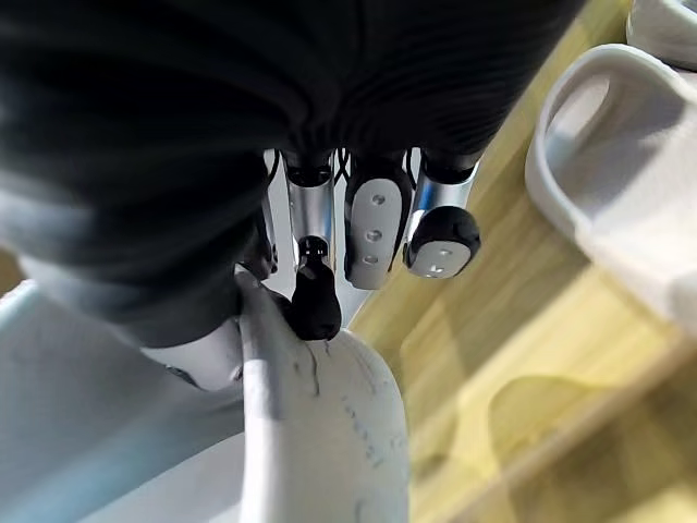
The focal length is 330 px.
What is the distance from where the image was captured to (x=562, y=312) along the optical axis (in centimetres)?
20.2

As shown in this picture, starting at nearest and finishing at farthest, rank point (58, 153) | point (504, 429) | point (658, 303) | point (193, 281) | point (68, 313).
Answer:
point (58, 153)
point (193, 281)
point (68, 313)
point (658, 303)
point (504, 429)

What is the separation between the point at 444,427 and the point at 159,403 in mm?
220

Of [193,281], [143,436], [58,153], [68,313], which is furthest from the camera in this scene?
[143,436]

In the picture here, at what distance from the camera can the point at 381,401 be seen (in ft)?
0.387

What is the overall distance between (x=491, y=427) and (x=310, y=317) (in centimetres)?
18.1

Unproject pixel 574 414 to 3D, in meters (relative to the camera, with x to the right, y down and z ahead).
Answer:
(0.124, 0.075, 0.173)

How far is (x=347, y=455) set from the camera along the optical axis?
0.090 metres

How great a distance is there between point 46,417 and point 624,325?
0.242 metres

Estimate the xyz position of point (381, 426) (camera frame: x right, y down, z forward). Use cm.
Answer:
(1.4, 5.2, 11.1)

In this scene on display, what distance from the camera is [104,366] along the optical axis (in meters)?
0.100

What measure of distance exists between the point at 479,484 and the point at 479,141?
0.222m

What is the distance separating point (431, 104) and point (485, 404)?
8.84 inches

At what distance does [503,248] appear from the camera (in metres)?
0.285

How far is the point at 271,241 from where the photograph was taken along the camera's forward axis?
11.0 centimetres

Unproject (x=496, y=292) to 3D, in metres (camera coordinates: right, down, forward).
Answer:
(0.128, 0.015, 0.269)

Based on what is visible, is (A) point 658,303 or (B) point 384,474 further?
(A) point 658,303

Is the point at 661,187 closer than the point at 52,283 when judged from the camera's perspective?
No

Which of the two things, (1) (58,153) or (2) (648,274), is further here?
(2) (648,274)

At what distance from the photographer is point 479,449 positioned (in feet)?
0.722

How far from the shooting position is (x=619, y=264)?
170 mm

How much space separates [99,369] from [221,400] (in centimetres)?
3.8

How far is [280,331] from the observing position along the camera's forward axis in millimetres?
92
